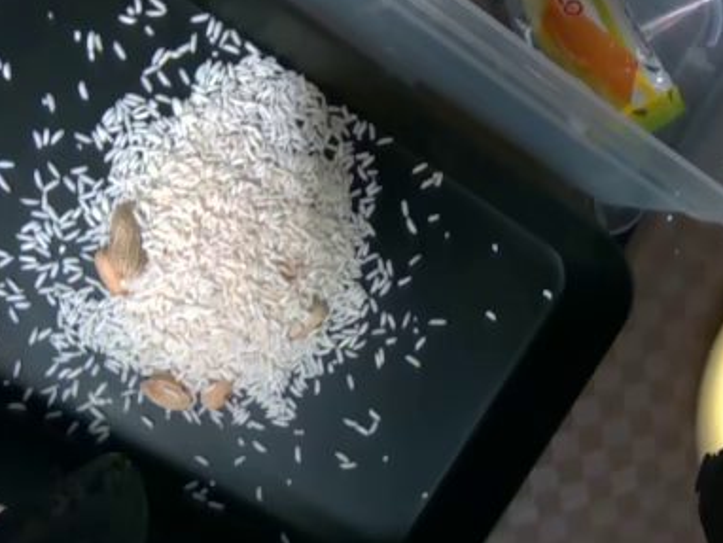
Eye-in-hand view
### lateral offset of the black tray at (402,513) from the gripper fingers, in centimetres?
left by 0.6

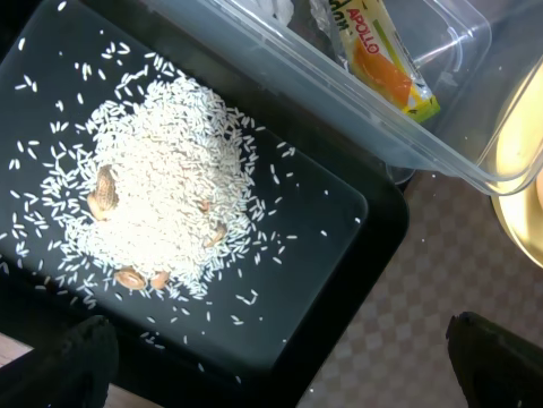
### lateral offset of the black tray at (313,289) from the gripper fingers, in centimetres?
right by 2.5

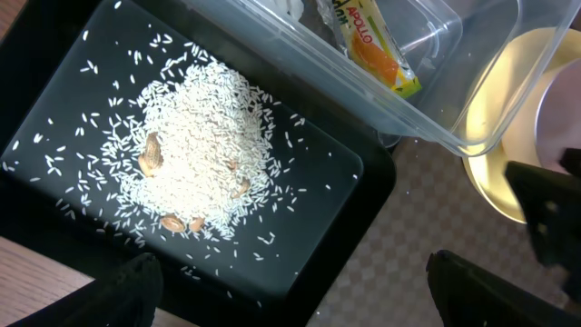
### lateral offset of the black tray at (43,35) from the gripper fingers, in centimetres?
left by 16.9

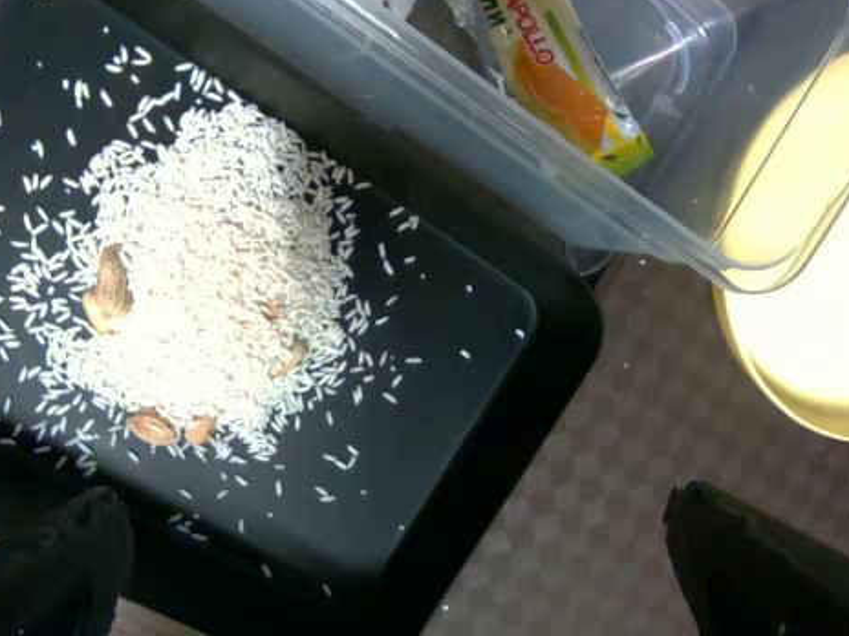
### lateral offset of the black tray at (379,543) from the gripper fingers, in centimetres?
left by 0.6

